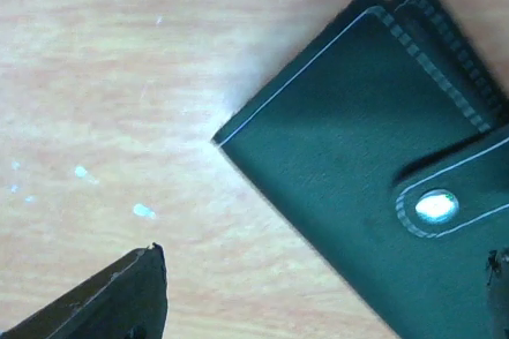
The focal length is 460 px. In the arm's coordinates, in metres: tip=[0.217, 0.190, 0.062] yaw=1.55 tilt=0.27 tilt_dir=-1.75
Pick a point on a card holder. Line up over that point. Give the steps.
Card holder: pixel (388, 144)
Where the gripper would land: (357, 188)
Error right in the picture ~ 0.008 m
Error up in the picture ~ 0.015 m
Picture right, in the arm's axes = (cos(yaw), sin(yaw)) = (cos(1.55), sin(1.55)) = (0.021, 1.000)
Picture up, in the arm's axes = (-sin(yaw), cos(yaw)) = (-1.000, 0.021)
Move = error right * picture right + error up * picture up = 0.008 * (0.021, 1.000) + 0.015 * (-1.000, 0.021) = (-0.015, 0.008) m
Target = tip + move = (0.217, 0.190) + (-0.015, 0.008) = (0.202, 0.198) m
Distance to move = sqrt((-0.015)**2 + 0.008**2) = 0.017 m
Already lined up (within 0.02 m)? 0.017 < 0.02, so yes
